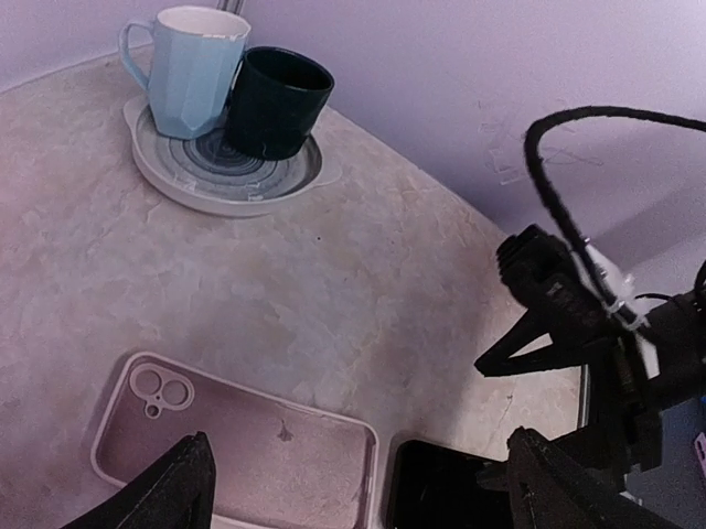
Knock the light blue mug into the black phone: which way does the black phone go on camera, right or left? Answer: right
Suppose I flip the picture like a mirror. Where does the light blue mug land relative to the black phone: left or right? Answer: right
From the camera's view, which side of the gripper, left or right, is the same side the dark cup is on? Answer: left
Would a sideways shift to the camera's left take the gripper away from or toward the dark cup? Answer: toward
